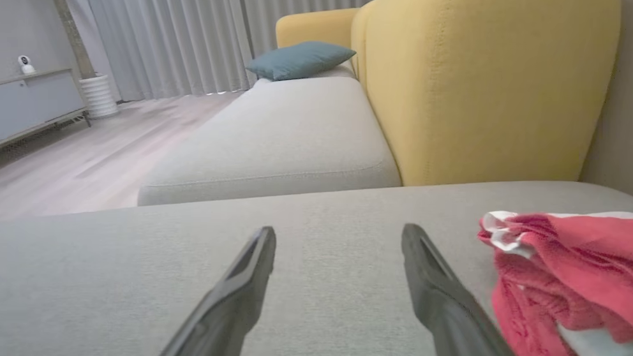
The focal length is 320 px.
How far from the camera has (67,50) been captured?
3.110 m

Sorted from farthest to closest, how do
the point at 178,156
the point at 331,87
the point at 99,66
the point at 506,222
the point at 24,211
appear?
the point at 99,66
the point at 24,211
the point at 331,87
the point at 178,156
the point at 506,222

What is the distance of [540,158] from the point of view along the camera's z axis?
1.695 feet

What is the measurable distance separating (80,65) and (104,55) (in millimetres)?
740

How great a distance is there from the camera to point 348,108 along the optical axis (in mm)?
957

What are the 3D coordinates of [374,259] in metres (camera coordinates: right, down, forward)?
(0.055, 0.078, 0.292)

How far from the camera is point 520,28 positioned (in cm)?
44.3

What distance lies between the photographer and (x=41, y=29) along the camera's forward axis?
2.872 meters

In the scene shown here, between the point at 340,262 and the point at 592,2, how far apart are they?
50.8cm

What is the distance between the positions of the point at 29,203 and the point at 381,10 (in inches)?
68.76

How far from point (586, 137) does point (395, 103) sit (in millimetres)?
361

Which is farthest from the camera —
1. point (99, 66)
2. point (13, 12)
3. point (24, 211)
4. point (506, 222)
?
point (99, 66)

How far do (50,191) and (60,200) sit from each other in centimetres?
19.6

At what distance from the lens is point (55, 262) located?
14.14 inches

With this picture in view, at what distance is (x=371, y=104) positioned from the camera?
46.41 inches

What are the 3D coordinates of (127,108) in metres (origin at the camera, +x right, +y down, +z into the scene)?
(-2.031, -0.737, 3.549)

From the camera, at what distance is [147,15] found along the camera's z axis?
3.553m

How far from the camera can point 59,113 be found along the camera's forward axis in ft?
8.511

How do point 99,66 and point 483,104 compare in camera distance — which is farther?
point 99,66

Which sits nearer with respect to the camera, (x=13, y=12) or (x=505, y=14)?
(x=505, y=14)

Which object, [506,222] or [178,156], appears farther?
[178,156]

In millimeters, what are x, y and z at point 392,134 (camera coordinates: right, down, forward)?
(178, -102, 743)

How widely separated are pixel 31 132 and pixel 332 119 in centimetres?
257.4
